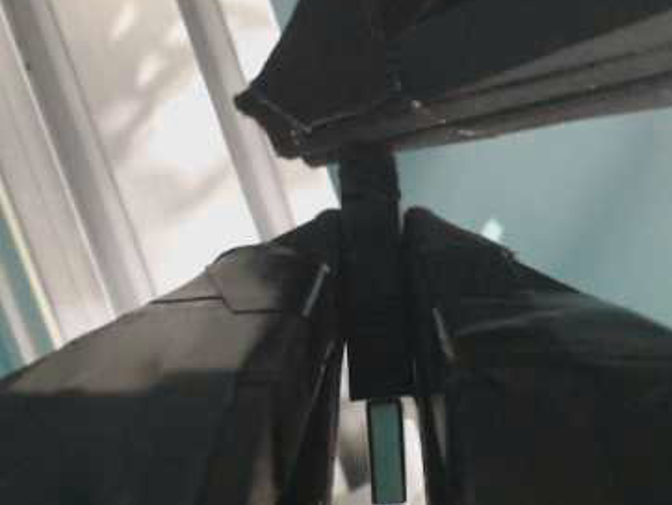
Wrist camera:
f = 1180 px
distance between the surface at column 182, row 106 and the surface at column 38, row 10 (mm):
29
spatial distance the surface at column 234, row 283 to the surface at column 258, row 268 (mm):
7
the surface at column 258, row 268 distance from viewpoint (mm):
131
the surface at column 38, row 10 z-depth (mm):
190
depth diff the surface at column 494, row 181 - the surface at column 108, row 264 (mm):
80
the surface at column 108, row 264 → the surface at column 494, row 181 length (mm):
111
